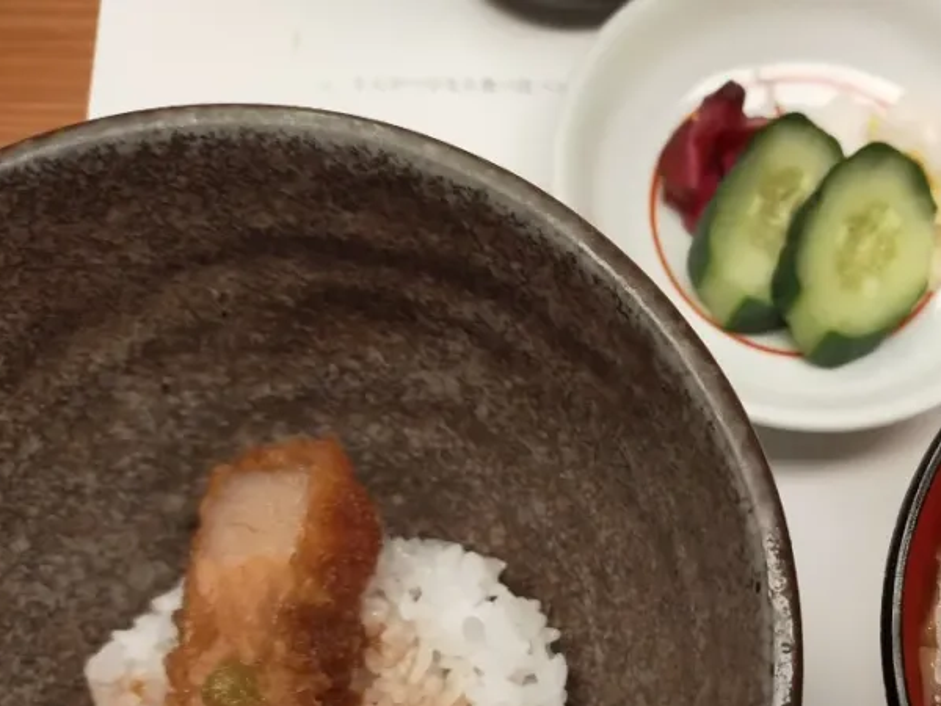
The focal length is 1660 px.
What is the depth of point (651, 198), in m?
0.372
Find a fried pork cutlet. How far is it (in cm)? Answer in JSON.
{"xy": [265, 703], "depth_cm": 28.9}
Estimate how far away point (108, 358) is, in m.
0.301
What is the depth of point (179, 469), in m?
0.319
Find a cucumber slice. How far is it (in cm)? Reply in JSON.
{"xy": [857, 256], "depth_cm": 35.3}
